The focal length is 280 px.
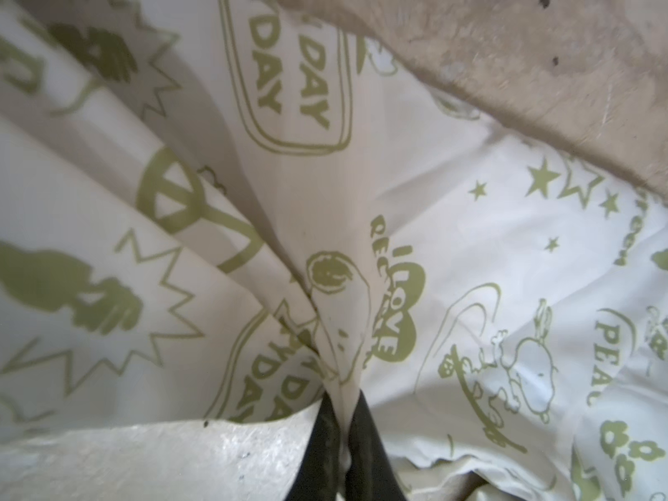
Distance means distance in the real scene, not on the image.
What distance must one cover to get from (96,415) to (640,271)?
263mm

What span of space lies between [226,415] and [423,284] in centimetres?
9.2

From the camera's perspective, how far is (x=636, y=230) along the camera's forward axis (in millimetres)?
151

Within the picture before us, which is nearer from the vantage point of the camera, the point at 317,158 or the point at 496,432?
the point at 317,158

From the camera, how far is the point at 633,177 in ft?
0.496

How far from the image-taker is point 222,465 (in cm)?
10.7

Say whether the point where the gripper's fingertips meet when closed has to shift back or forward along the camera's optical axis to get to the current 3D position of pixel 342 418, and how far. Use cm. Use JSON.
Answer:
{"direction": "back", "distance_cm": 1.8}

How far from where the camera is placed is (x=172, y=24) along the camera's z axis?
0.090m

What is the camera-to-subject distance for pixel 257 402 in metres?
0.108

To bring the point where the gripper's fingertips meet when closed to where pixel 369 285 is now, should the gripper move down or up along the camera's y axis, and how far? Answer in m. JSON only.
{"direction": "up", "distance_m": 0.036}

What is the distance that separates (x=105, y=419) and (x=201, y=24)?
0.411 ft

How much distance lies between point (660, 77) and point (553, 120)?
3.41 inches

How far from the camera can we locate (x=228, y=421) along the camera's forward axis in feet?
0.348

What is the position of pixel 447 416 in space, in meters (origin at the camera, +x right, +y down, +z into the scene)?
(0.054, 0.074, 0.133)

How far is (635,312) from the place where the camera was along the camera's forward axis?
15.4 cm

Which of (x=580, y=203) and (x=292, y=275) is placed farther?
(x=580, y=203)

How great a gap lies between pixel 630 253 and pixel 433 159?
134 millimetres

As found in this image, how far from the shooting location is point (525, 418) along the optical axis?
0.145 metres

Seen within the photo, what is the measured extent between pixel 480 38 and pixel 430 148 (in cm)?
5.2

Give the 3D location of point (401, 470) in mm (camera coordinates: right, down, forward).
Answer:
(31, 94, 128)

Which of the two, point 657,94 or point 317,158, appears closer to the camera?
point 317,158

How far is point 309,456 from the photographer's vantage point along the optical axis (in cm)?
6.6

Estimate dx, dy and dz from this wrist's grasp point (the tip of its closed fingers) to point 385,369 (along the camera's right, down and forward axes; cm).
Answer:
(2.0, -0.1, 2.7)

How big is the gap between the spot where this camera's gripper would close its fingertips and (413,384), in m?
0.047

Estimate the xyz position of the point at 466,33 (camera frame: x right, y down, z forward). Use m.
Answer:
(0.057, -0.087, 0.118)
